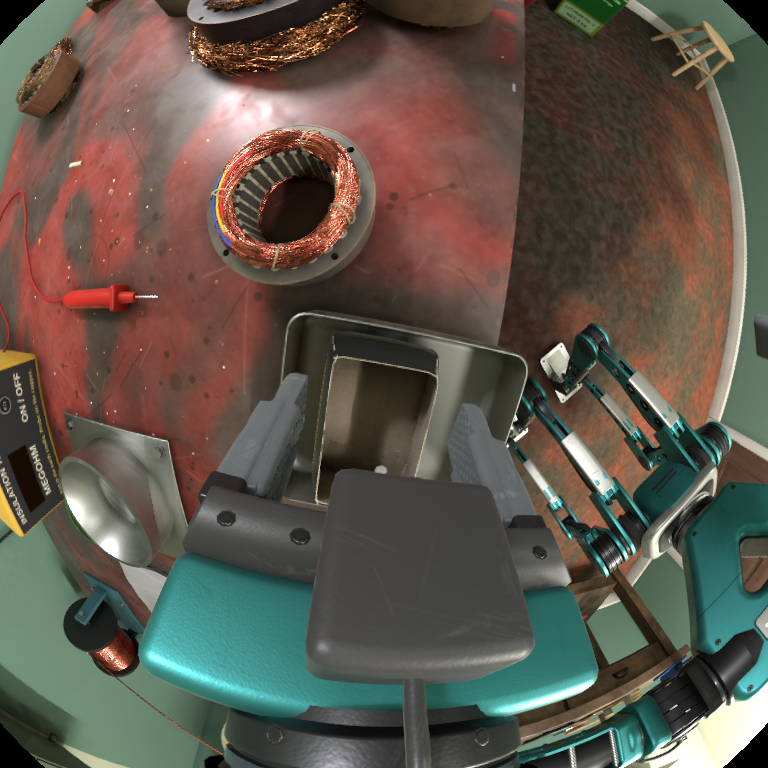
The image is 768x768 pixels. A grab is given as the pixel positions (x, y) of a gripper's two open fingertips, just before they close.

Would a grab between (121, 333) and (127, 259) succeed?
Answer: Yes

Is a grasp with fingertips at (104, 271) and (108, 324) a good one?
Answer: Yes

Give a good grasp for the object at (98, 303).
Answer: [[108, 319], [110, 275]]

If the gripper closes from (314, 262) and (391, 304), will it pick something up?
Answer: No

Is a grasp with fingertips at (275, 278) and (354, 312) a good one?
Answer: No

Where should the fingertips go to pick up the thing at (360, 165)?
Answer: [[240, 299], [300, 223]]

